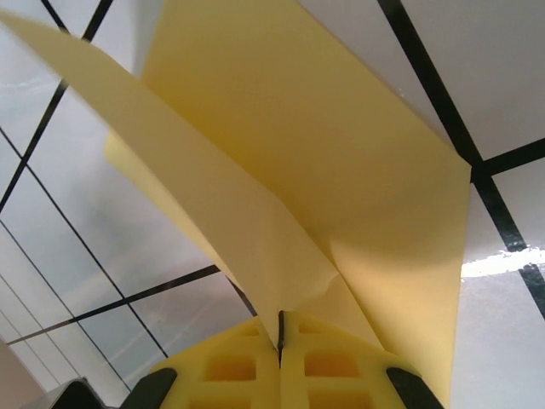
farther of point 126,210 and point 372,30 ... point 126,210
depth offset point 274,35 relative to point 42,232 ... -13.8 cm
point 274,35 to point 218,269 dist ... 9.5 cm
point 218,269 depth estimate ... 14.4 cm
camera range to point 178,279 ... 16.5 cm
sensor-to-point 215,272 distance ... 14.7 cm
